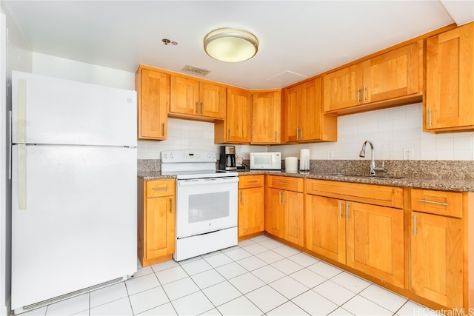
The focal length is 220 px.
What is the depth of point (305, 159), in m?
3.090
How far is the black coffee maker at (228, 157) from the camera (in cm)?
324.0
